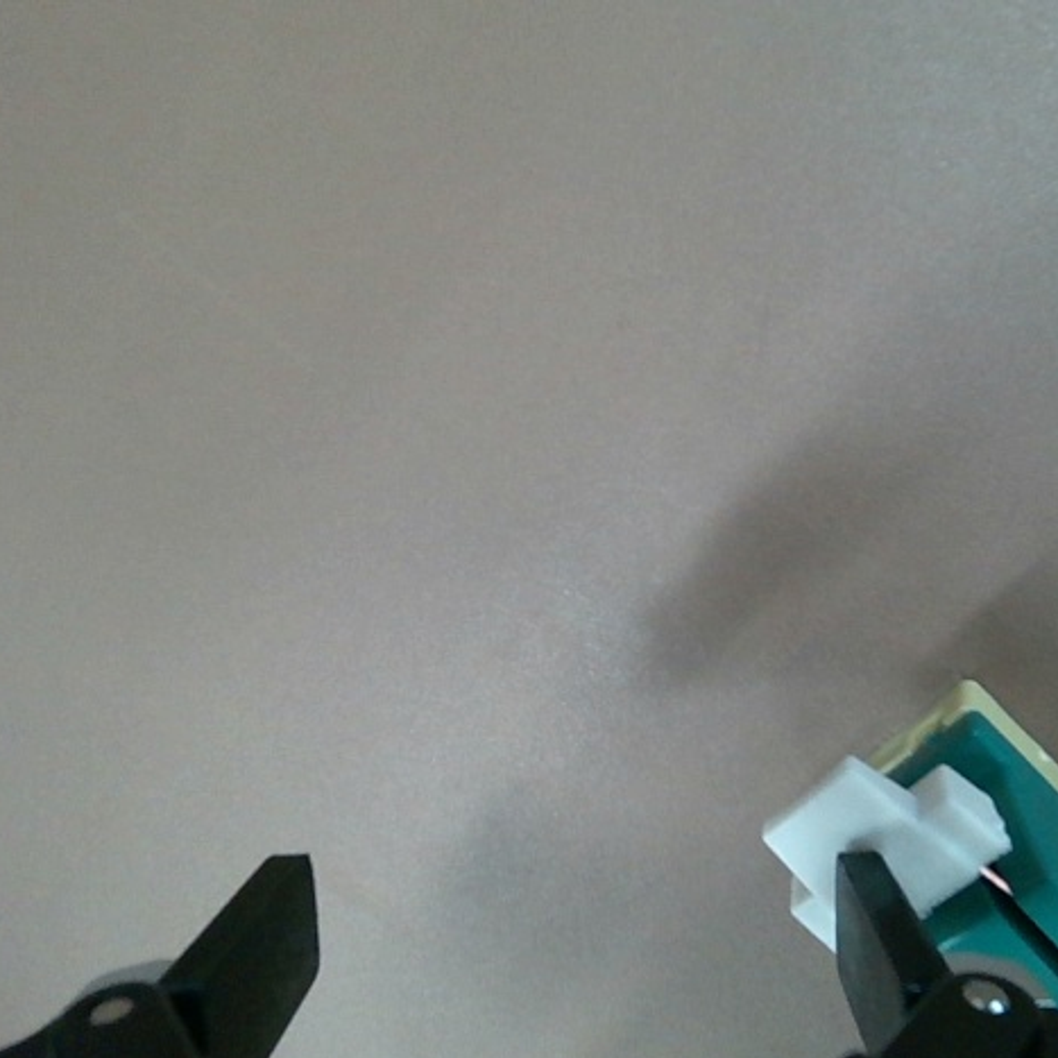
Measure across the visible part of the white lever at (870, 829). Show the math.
Physical size ≈ 2.8 cm
Edges: (829, 775), (932, 910)
Size in the image = √((932 - 829)² + (910 - 775)²) = 170 px
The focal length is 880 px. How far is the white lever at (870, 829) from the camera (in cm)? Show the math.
Distance = focal length × physical size / size in the image = 880 × 2.8 / 170 = 14.5 cm
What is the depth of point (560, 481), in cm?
20.6
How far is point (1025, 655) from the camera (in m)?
0.18
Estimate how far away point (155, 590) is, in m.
0.26
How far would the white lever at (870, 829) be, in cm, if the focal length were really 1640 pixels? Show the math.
Distance = focal length × physical size / size in the image = 1640 × 2.8 / 170 = 27.0 cm
